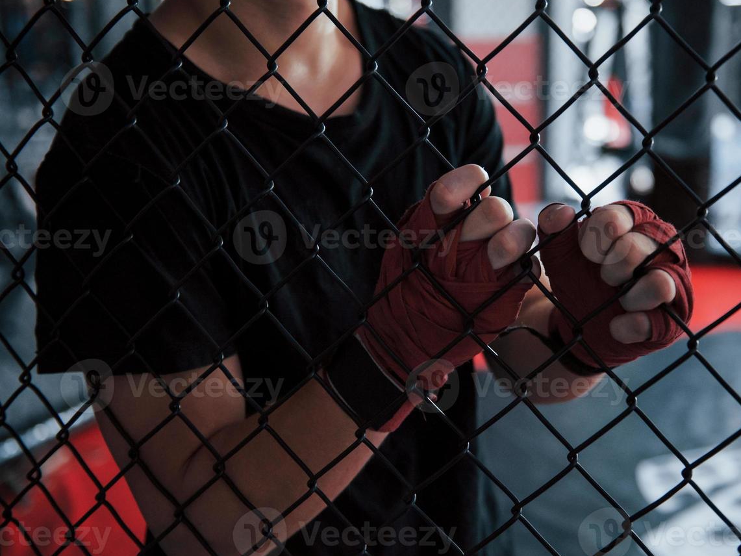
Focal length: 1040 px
What's the camera's distance to the red hand wrap seen at (432, 309) in cm? 78.0 cm
i need the depth for the spot at pixel (152, 349)
Give it in cm. 86.9 cm
Checking: how far is the spot at pixel (409, 176) from my camera right now in cm? 106.4 cm
Where along the depth axis is the spot at pixel (185, 315), counting from the camera in cm? 87.5 cm
